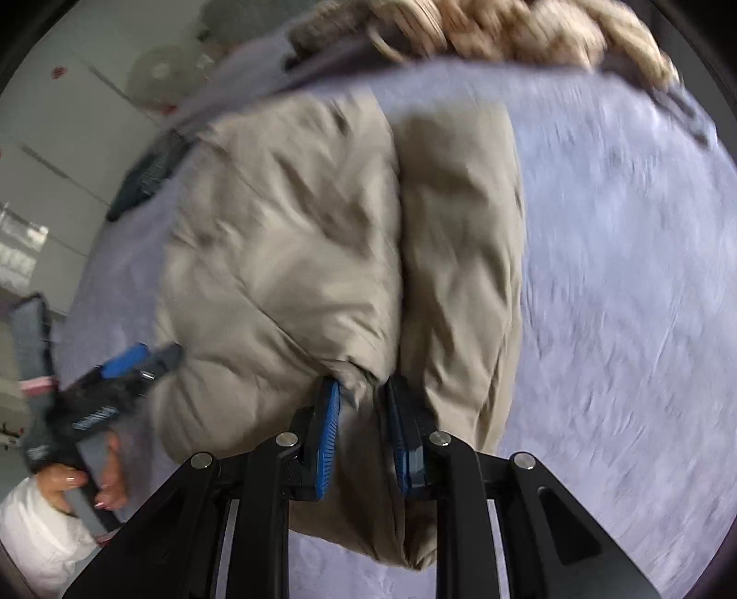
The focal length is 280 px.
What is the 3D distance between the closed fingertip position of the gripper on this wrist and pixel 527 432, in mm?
97

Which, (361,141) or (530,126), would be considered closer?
(361,141)

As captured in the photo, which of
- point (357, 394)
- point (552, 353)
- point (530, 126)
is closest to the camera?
point (357, 394)

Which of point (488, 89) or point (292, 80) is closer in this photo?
point (488, 89)

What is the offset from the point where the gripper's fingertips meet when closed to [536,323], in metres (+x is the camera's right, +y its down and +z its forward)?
(0.105, -0.032, 0.025)

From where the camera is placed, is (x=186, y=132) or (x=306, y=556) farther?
(x=186, y=132)

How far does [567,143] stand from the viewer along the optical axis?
8.21 inches

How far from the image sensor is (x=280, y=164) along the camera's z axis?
0.512 feet

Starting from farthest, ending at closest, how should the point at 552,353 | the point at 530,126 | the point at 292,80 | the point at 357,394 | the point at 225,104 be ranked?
the point at 225,104 > the point at 292,80 > the point at 530,126 > the point at 552,353 > the point at 357,394

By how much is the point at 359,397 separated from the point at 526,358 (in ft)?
0.354

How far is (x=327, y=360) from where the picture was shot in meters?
0.116

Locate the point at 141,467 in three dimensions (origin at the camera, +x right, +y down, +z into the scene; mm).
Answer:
(-304, 206, 257)

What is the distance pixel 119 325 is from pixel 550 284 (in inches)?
24.96

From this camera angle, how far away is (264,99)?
440 mm

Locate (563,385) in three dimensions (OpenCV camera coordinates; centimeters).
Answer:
(12.0, 4.2, 13.8)

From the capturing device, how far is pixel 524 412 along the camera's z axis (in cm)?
14.1

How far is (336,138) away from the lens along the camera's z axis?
154 millimetres

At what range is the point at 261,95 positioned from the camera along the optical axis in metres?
0.466

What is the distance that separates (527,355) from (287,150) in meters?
0.197

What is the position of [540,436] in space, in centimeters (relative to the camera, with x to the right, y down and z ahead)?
(10.2, 6.9, 13.2)

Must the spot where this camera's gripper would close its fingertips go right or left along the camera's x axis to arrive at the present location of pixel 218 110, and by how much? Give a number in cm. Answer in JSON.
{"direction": "left", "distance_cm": 38.2}

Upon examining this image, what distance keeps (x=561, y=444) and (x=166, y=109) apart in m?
2.298

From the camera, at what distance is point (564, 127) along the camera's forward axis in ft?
0.705

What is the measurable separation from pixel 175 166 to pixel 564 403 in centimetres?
80.9

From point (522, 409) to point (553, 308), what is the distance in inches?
2.60

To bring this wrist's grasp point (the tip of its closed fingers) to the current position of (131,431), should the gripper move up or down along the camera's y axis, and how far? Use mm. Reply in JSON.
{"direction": "down", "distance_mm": 130}

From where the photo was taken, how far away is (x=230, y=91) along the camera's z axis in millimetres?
579
